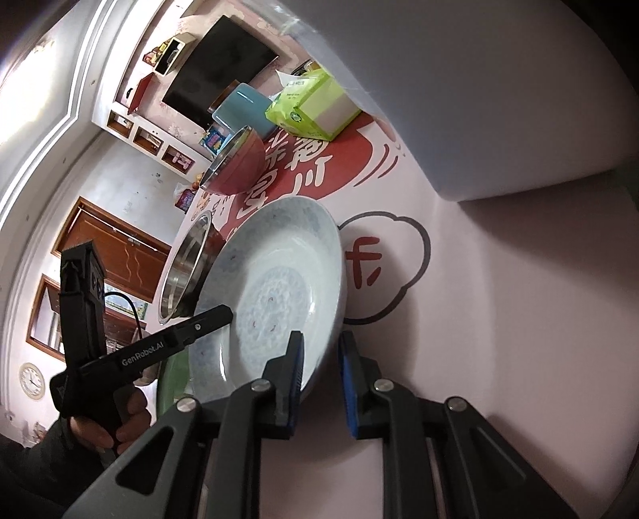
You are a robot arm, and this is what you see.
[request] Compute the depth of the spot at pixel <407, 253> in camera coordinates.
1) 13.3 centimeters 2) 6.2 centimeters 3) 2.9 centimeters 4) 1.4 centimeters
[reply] 1)
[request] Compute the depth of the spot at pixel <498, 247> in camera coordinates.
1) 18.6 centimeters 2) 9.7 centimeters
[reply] 2)
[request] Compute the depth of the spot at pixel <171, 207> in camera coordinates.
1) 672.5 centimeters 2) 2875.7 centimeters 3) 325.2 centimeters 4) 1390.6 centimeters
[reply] 3)
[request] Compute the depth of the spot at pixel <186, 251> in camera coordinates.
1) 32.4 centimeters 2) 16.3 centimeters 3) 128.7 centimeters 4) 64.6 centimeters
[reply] 1)
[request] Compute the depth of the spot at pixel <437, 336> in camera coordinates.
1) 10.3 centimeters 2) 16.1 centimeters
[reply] 1)
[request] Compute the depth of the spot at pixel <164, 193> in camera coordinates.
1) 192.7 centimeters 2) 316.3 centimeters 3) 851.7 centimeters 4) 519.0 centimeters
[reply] 2)
